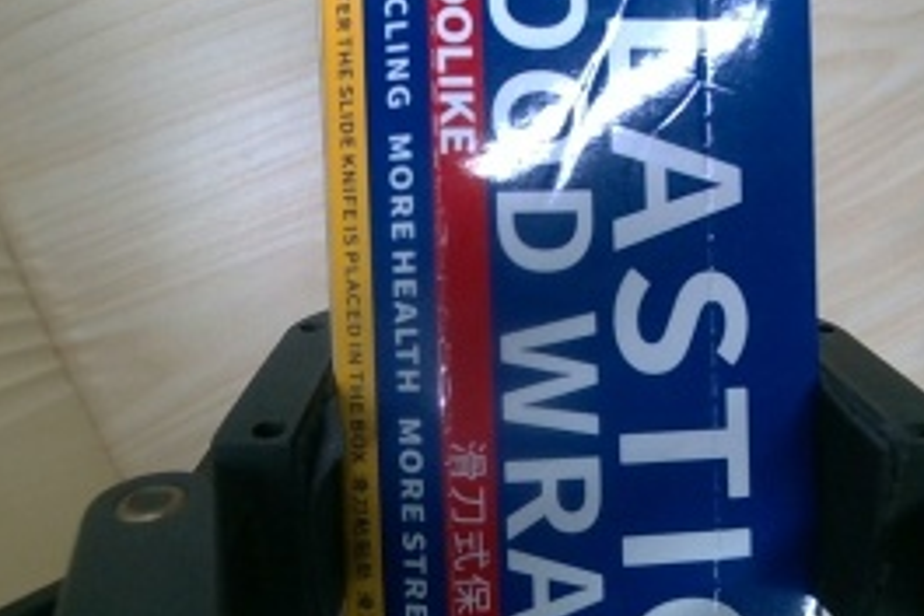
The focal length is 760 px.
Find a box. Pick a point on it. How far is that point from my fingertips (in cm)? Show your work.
Where the fingertips would meet: at (552, 358), depth ≈ 11.2 cm
Box: at (568, 85), depth ≈ 8.2 cm
Ahead = object depth − fingertip depth = 8.2 − 11.2 = -3.0 cm
Right of the fingertips ≈ -0.1 cm
Down from the fingertips ≈ -3.1 cm
Straight-line distance = √(ahead² + right² + down²) = √((-3.0)² + (-0.1)² + (-3.1)²) = 4.3 cm
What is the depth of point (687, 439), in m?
0.083
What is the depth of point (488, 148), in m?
0.081
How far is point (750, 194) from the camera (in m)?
0.083
